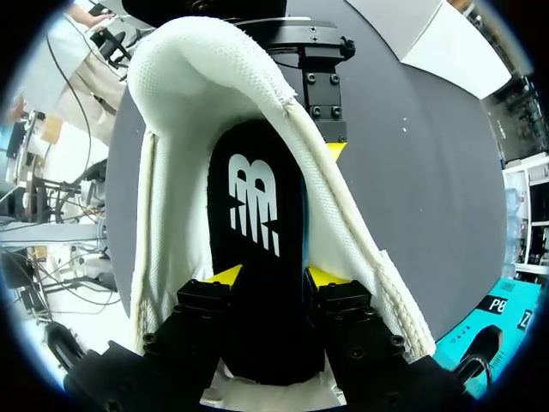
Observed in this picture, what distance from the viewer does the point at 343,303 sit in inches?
2.65

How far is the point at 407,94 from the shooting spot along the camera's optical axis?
0.146 metres

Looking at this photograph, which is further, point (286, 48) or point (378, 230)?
point (378, 230)

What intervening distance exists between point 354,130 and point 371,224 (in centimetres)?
8.3

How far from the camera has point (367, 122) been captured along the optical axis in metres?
0.144

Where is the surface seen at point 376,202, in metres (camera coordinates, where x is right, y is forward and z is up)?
(0.085, 0.138, 0.000)

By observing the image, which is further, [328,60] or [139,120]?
[139,120]

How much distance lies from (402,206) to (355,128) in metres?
0.083

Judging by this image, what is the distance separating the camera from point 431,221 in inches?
5.30

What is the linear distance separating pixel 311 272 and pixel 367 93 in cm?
17.6

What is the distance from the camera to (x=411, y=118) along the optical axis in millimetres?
144

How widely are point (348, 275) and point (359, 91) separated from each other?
0.171 meters

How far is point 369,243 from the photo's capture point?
7.2cm

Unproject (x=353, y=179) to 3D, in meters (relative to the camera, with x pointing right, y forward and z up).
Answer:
(0.064, 0.140, 0.019)

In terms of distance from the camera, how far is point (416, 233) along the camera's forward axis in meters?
0.134

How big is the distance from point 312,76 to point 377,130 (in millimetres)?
96

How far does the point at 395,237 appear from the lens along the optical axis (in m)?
0.135

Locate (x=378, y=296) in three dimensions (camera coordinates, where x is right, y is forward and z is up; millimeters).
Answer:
(46, 64, -42)

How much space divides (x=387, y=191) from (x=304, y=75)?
0.381 feet

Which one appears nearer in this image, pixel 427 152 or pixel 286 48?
pixel 286 48

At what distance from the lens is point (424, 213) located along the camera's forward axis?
0.136 meters
